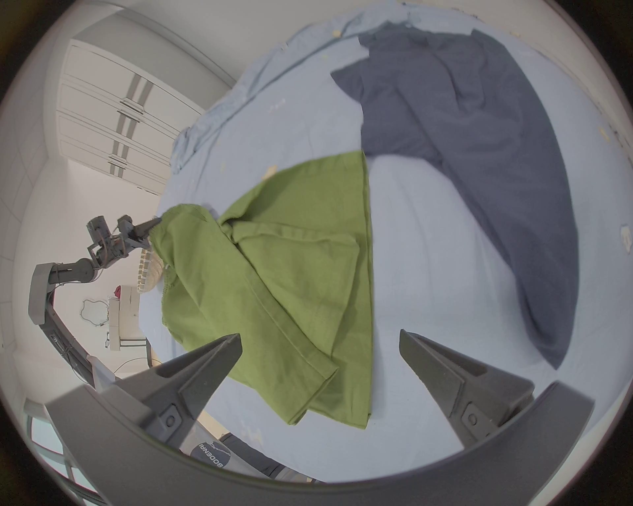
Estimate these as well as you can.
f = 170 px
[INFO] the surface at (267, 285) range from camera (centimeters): 18.3
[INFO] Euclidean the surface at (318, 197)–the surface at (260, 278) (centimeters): 11.2
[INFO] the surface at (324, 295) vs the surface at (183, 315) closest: surface at (324, 295)
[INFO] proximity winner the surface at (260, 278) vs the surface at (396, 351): surface at (396, 351)
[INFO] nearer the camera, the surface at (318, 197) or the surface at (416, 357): surface at (416, 357)
